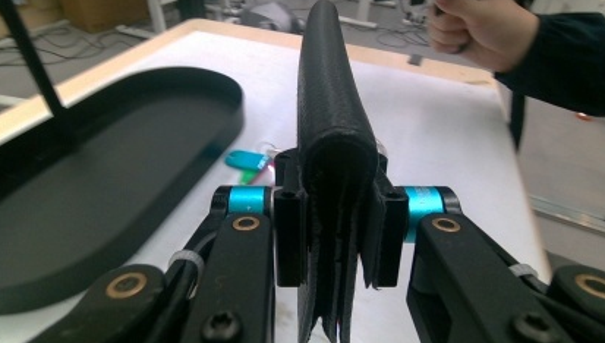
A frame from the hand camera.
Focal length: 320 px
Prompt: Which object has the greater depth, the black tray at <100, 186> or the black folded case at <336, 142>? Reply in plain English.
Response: That's the black tray.

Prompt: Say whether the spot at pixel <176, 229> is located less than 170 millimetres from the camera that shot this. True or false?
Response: False.

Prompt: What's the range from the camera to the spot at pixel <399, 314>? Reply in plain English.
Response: Somewhere near 207 millimetres.

